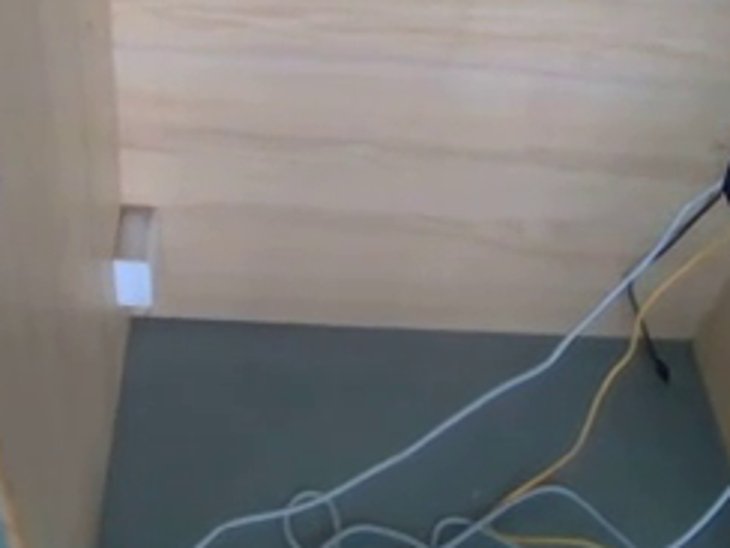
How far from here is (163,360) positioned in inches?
48.03

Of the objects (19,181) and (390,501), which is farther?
(390,501)

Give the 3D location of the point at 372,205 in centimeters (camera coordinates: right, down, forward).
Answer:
(0.6, -7.4, 113.8)

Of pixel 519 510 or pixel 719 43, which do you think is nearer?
pixel 719 43

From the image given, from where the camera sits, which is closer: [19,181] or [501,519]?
[19,181]

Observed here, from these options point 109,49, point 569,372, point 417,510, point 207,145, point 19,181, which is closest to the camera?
point 19,181

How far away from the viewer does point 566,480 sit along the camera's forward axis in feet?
3.973

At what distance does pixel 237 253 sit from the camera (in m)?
1.181

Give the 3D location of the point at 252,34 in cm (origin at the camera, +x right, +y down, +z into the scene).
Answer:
(-10.7, -22.3, 95.2)

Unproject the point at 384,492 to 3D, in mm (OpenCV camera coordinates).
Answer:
(18, 244, 1168)

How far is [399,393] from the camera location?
1.243 m

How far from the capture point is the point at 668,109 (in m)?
1.061

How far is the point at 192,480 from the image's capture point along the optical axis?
114.2 cm

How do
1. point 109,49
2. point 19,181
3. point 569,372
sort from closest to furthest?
1. point 19,181
2. point 109,49
3. point 569,372

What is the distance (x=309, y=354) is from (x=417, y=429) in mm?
157

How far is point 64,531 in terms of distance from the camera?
0.881 meters

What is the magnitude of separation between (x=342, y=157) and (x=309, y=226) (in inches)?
4.34

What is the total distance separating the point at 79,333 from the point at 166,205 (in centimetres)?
26.9

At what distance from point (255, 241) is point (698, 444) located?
1.884 ft

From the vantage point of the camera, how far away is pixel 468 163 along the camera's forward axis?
1.103 metres

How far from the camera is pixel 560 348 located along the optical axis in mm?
1310

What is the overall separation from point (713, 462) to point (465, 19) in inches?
24.55

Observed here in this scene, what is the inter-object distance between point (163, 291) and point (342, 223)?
240 mm
